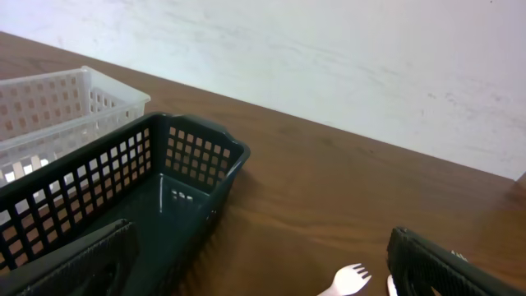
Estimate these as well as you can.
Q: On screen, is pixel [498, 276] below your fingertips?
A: yes
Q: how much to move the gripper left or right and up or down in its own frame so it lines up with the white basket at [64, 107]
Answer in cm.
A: 27.1 cm to the left, then 3.0 cm down
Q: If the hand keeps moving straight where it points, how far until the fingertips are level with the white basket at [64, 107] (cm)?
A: 27.9 cm
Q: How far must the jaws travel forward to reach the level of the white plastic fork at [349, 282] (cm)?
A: 12.3 cm
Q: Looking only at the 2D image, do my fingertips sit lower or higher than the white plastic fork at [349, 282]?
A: higher
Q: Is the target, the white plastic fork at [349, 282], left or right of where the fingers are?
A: right
